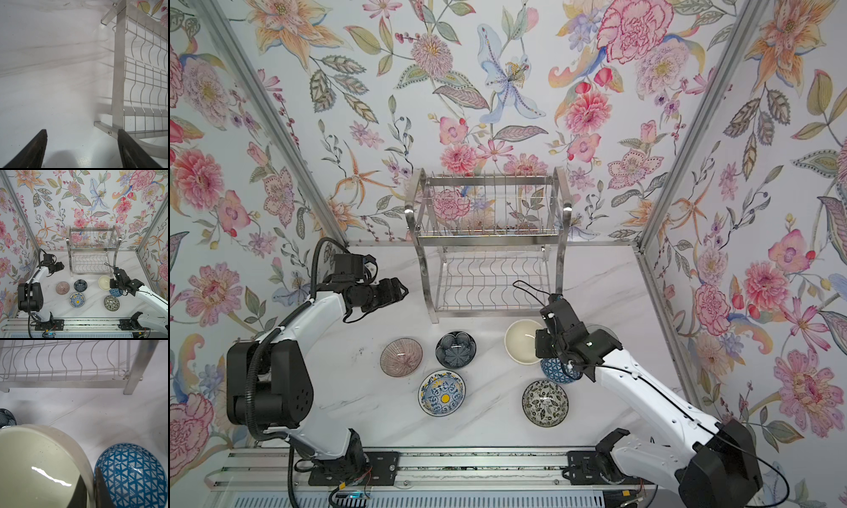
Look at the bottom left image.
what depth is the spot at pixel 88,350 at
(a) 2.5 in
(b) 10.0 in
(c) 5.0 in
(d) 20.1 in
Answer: b
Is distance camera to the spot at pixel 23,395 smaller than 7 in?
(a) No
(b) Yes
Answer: a
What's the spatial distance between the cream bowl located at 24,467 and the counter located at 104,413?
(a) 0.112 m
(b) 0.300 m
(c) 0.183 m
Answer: c
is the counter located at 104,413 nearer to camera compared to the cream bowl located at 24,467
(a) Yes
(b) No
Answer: b
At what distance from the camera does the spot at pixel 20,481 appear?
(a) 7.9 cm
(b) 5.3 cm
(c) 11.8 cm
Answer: c
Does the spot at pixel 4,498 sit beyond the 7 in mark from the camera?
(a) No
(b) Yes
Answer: a
